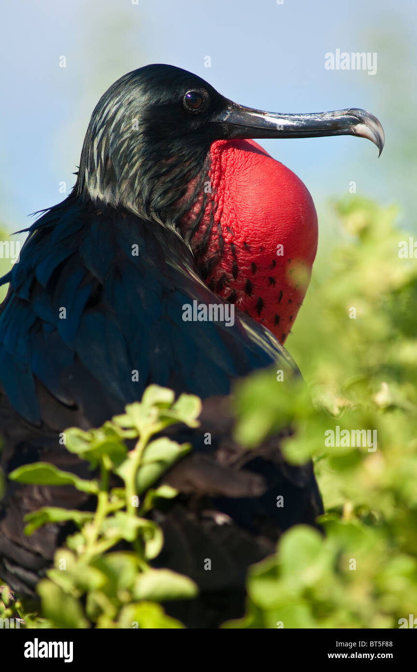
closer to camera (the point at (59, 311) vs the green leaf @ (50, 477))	the green leaf @ (50, 477)
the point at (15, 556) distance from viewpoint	800 mm
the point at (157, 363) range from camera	832 mm
